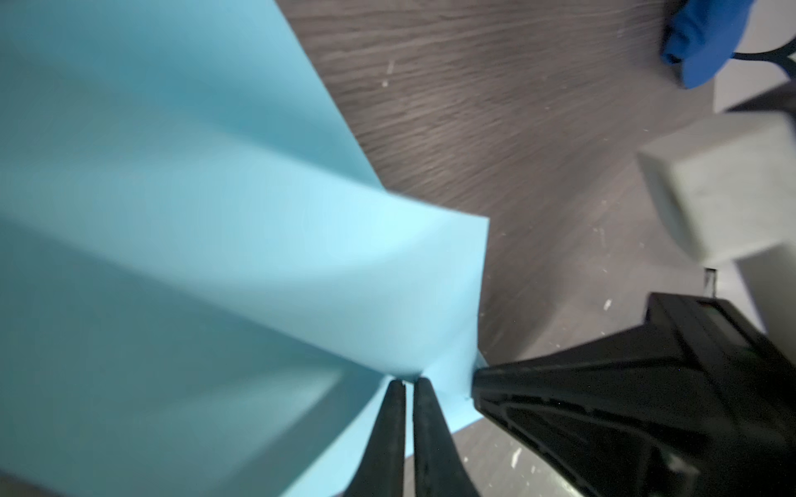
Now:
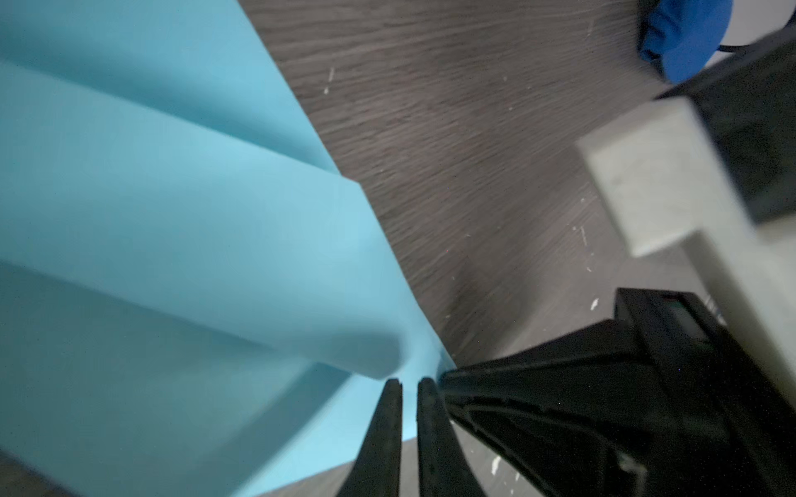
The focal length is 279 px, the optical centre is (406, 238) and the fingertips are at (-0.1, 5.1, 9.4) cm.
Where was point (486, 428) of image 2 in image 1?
[521, 425]
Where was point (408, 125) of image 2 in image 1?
[456, 122]
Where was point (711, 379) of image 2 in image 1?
[764, 387]
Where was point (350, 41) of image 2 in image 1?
[409, 33]
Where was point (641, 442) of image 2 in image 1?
[694, 444]
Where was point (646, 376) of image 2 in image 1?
[697, 381]
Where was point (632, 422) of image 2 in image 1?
[685, 425]
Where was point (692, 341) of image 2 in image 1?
[736, 348]
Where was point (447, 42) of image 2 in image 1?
[496, 38]
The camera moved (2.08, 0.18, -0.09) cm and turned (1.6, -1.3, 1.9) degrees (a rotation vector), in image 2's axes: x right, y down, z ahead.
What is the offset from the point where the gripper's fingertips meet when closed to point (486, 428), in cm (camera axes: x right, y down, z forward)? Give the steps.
Same point in image 1: (521, 425)
Lens distortion: small
With the camera's turn undone = (521, 425) rotated by (-1.6, 1.3, -1.9) degrees = (537, 434)
Parallax in x = 537 - 486 = 51 px
Pixels from centre = 537 - 406 = 131 px
Depth = (focal length * move right - pixels from centre * move ahead) / parallax = (279 * 2.08 - 131 * (-0.09)) / 51 = (580.32 - (-11.79)) / 51 = 592.11 / 51 = 11.6 cm
Right of the camera ≈ 3.3 cm
Down from the camera ≈ 7.5 cm
Offset = (right, down, depth) - fingertips = (3.3, 7.5, 11.6) - (-0.1, 5.1, 9.4) = (3.4, 2.4, 2.2) cm
Would the fingertips close on that exact spot? no
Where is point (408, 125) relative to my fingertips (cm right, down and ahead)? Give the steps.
Same point in image 1: (456, 122)
Lens distortion: small
With the camera's turn undone = (456, 122) rotated by (-1.6, 1.3, -1.9) degrees = (458, 129)
Parallax in x = 458 - 408 = 50 px
Pixels from centre = 458 - 406 = 52 px
Depth = (focal length * move right - pixels from centre * move ahead) / parallax = (279 * 2.08 - 52 * (-0.09)) / 50 = (580.32 - (-4.68)) / 50 = 585 / 50 = 11.7 cm
Right of the camera ≈ 0.1 cm
Down from the camera ≈ -4.4 cm
Offset = (right, down, depth) - fingertips = (0.1, -4.4, 11.7) - (-0.1, 5.1, 9.4) = (0.2, -9.5, 2.3) cm
Would the fingertips close on that exact spot? no
